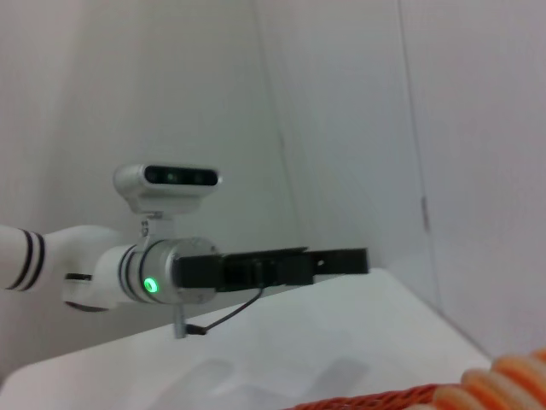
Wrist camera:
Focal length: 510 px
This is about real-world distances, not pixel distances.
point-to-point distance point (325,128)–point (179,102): 0.271 metres
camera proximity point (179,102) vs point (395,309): point (395,309)
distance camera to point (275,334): 0.644 metres
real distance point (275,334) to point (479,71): 0.382 metres
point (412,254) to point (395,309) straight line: 0.072 metres
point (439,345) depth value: 0.560 metres
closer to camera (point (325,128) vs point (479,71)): point (479,71)
